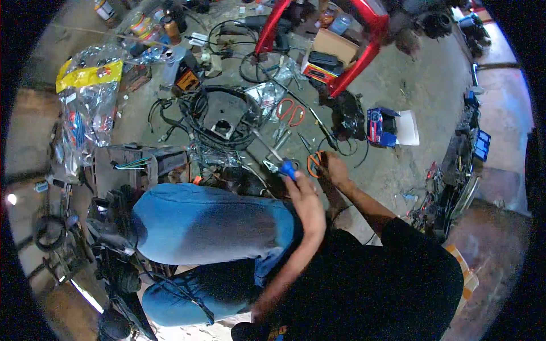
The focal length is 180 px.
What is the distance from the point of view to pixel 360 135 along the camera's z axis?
0.660 meters

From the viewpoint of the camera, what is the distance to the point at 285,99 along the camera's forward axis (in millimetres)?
603

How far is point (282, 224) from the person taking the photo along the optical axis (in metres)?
0.369

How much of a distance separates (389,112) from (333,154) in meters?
0.334

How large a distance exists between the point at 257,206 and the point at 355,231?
1.982 ft

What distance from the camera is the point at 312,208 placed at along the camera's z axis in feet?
1.074

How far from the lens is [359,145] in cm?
67.3

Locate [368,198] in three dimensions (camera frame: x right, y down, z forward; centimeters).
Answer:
(28.9, 8.1, 47.0)

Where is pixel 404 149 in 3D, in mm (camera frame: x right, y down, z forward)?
(666, -114, 697)

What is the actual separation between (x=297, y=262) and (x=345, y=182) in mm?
309

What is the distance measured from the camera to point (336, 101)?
24.83 inches

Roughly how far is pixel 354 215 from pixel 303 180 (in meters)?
0.507

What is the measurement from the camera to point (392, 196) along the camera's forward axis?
72.5cm

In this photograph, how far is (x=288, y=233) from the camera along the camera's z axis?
1.241 feet

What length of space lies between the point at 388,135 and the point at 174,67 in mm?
823

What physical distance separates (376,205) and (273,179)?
0.362 m

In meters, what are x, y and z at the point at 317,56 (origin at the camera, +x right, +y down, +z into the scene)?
(0.155, -0.406, 0.504)

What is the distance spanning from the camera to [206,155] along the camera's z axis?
57.1 centimetres
